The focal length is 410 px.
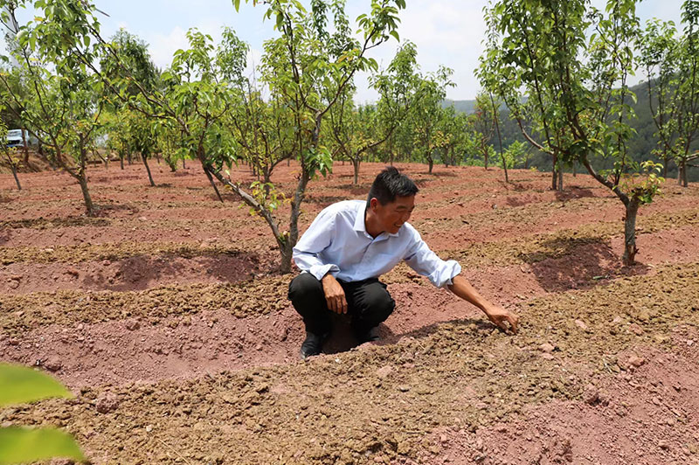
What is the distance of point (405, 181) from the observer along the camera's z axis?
2.56 metres

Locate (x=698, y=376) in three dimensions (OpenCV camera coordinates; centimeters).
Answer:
(201, 83, 236)

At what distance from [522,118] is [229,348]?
6.84m

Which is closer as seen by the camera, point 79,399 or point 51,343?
point 79,399

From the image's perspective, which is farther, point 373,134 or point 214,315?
point 373,134

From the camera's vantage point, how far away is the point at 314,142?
4.52 meters

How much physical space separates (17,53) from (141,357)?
612 centimetres

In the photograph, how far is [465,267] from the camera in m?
4.71

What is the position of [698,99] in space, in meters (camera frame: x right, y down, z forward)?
(8.33, -3.18, 9.77)

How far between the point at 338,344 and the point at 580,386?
5.63 feet

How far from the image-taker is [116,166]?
88.5 feet

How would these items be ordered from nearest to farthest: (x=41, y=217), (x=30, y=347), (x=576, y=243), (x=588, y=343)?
(x=588, y=343) → (x=30, y=347) → (x=576, y=243) → (x=41, y=217)

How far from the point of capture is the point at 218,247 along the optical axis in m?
5.68

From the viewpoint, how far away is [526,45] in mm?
4316

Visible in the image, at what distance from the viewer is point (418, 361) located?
2.52 metres

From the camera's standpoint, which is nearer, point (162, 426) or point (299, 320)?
point (162, 426)

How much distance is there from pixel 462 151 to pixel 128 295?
30714 mm

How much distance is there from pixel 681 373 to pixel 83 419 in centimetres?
324

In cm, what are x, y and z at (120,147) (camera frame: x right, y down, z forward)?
(-1149, -427, 2052)

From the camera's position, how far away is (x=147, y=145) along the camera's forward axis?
13891mm

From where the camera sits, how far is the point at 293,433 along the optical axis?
1.87 metres

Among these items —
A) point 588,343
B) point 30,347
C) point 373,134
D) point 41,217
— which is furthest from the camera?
point 373,134

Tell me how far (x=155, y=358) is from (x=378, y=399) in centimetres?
201
